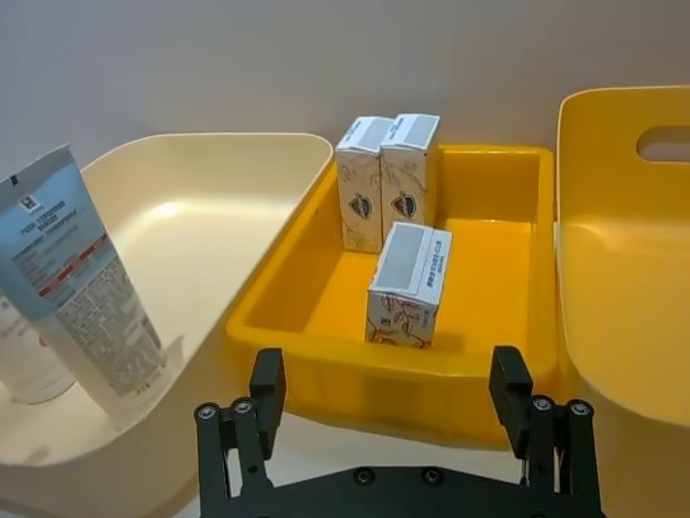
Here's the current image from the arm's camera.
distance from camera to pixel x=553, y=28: 0.357 m.
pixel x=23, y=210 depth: 0.243 m.
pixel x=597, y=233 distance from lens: 0.417 m.
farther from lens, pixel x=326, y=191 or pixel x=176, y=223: Pixel x=176, y=223.
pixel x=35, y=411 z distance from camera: 0.354 m.
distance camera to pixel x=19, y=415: 0.353 m.
